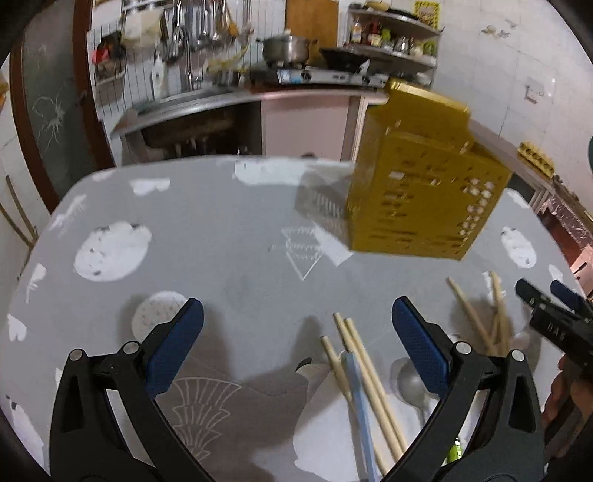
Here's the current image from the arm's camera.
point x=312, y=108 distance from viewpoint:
101.1cm
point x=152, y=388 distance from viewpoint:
5.3cm
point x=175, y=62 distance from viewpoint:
85.8cm
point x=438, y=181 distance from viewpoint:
16.8cm
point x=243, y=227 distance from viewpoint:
24.4cm
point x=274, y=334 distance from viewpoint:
16.7cm
